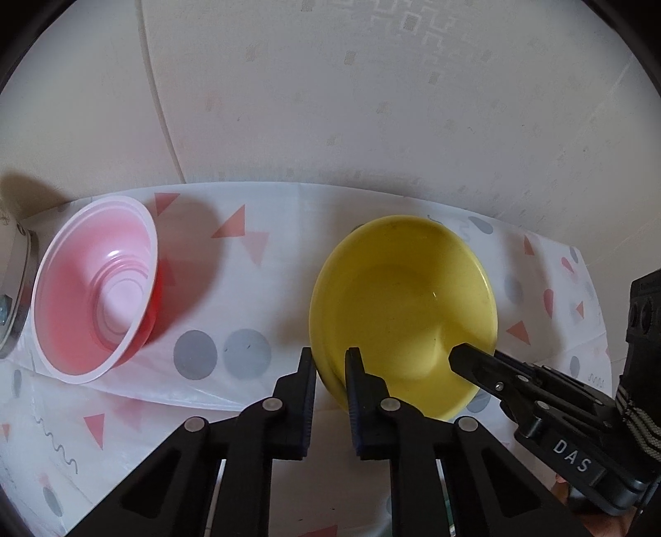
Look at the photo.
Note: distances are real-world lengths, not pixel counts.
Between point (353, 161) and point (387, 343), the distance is 148mm.
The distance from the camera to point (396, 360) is 150mm.
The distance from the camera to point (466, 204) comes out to 246mm.
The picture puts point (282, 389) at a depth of 86mm.
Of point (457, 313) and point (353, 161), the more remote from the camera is point (353, 161).
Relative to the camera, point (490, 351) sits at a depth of 126mm.
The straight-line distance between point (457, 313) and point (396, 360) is 51mm.
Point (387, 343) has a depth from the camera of 152mm.
